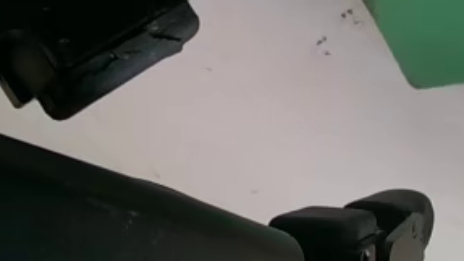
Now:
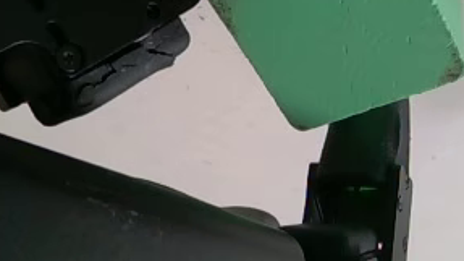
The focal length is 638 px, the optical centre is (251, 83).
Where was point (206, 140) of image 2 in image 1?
out of view
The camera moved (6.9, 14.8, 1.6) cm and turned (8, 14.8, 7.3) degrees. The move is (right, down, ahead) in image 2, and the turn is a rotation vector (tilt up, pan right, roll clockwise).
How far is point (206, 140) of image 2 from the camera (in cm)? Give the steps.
Same point in image 1: out of view, so can't triangulate
Depth by eye ≈ 37.1 cm
